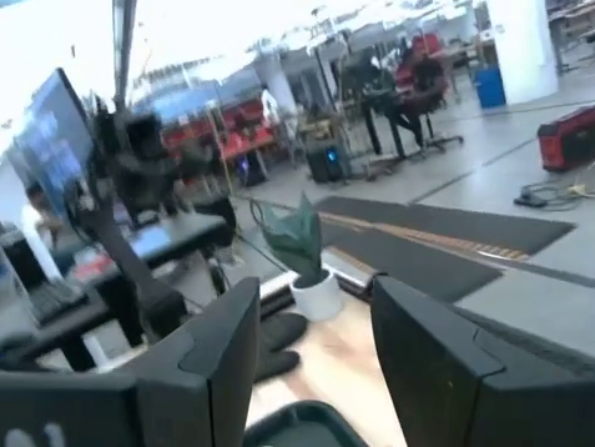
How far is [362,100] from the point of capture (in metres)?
5.874

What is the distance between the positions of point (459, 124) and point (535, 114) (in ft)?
3.483

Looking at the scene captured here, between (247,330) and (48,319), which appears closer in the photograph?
(247,330)

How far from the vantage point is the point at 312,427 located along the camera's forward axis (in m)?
0.564

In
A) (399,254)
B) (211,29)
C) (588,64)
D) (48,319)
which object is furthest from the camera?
(588,64)

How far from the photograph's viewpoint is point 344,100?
232.03 inches

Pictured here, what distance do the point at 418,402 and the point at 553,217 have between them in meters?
3.468

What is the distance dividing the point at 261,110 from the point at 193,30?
4.429 ft

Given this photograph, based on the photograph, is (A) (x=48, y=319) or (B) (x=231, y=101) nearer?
(A) (x=48, y=319)

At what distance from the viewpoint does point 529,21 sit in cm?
541.9

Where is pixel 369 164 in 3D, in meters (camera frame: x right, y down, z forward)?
(1.082, -0.891, 6.174)

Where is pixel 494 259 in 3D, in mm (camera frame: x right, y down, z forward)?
(1312, 238, 2754)

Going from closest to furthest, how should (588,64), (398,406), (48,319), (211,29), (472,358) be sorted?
(472,358) < (398,406) < (48,319) < (211,29) < (588,64)

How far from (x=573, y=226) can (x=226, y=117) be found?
14.249 feet

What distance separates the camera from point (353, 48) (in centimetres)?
572.2

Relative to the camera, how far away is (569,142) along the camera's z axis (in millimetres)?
3635

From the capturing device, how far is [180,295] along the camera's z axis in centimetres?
81.9

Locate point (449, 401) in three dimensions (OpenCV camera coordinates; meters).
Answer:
(0.025, 0.029, 0.066)

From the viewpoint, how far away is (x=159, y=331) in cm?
78.2

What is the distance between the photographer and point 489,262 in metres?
2.736

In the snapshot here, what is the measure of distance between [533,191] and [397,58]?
2.982m

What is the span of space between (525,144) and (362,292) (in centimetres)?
486.8
